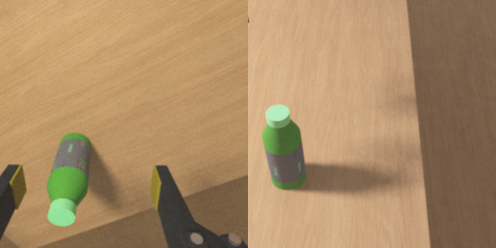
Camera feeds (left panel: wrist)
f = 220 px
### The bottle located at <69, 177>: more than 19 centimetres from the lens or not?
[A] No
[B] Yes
B

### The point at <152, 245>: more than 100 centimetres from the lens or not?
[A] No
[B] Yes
B

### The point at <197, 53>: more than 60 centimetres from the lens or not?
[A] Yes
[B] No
B

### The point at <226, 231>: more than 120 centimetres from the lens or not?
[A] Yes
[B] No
A

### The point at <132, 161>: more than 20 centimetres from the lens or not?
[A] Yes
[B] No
A

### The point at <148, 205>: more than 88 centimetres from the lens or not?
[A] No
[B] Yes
A

